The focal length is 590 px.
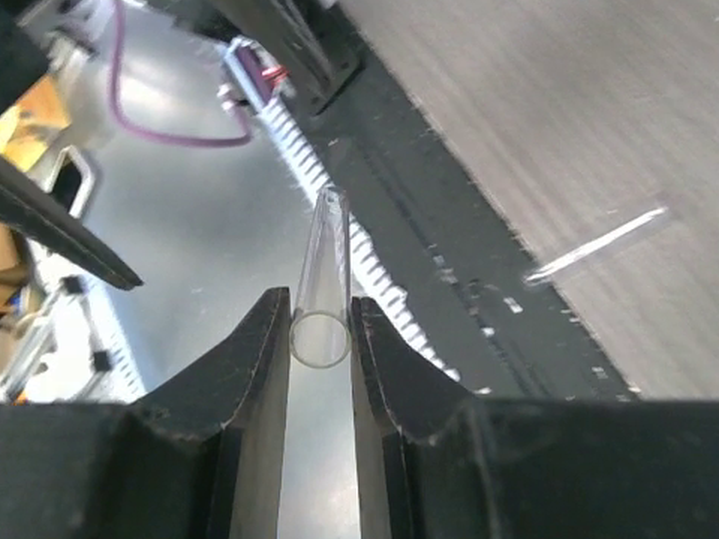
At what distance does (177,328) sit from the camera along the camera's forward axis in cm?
64.2

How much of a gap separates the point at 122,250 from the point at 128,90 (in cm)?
19.6

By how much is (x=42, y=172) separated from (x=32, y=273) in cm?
189.6

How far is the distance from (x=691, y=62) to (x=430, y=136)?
6.94 inches

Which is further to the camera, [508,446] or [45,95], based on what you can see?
[45,95]

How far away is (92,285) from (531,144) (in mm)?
583

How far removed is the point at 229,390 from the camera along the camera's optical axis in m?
0.085

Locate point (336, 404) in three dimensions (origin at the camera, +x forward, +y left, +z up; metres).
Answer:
(0.513, 0.021, -0.117)

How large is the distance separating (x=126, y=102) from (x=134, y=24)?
0.309ft

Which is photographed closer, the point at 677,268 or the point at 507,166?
the point at 677,268

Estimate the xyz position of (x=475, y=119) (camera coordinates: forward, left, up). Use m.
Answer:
(0.427, -0.084, 0.110)

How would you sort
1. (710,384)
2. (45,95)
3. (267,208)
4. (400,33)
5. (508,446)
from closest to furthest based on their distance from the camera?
(508,446)
(710,384)
(400,33)
(267,208)
(45,95)

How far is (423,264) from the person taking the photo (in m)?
0.457

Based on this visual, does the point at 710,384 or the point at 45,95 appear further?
the point at 45,95

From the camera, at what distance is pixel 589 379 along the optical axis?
1.277ft

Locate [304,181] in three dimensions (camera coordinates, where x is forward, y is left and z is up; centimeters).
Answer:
(52.6, 5.0, 7.9)

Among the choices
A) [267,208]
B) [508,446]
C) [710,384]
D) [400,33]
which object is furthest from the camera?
[267,208]

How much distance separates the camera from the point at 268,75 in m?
0.547

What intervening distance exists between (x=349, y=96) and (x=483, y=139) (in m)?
0.130

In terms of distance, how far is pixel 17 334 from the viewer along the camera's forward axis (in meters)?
2.410

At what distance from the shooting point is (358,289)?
1.625 feet

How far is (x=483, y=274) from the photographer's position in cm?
43.0

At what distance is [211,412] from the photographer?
0.075 meters
